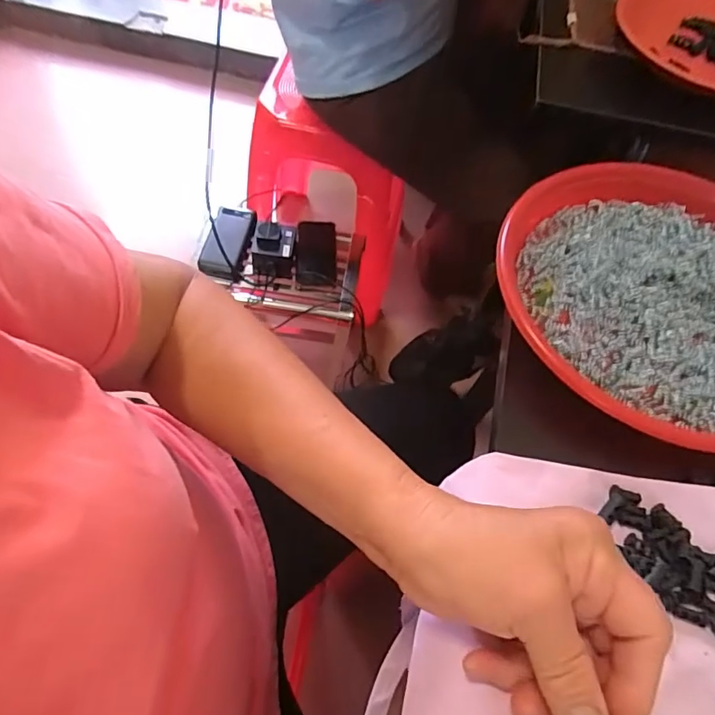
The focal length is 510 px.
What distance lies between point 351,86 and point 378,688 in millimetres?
807

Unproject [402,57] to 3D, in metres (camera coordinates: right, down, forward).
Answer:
(0.065, -0.456, 0.835)

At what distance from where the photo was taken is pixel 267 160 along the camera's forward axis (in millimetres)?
1029

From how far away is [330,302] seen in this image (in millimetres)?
912

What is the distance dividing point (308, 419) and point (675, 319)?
10.78 inches

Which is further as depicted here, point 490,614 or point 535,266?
point 535,266

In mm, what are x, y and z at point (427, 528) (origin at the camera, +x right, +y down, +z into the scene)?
(31, 79, 225)

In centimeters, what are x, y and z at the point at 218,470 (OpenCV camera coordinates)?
(-12.3, 10.1, 42.7)

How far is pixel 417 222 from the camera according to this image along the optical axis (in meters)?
1.568

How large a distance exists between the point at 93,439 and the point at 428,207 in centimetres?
141.7

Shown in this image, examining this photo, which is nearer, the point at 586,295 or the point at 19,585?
the point at 19,585

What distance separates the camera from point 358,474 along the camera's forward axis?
9.88 inches

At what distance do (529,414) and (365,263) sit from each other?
88.4 centimetres

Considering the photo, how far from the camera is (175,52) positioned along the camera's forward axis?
1.752m

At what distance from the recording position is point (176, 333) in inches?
11.71

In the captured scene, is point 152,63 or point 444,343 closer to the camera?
point 444,343

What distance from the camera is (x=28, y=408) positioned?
189 millimetres

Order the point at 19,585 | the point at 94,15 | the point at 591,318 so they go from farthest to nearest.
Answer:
the point at 94,15, the point at 591,318, the point at 19,585

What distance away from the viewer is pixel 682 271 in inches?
15.53

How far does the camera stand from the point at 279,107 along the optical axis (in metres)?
0.935

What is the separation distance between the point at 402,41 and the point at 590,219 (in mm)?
550

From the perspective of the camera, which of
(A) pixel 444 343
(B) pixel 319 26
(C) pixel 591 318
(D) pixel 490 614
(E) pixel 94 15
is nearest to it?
(D) pixel 490 614

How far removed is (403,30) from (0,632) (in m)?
0.878
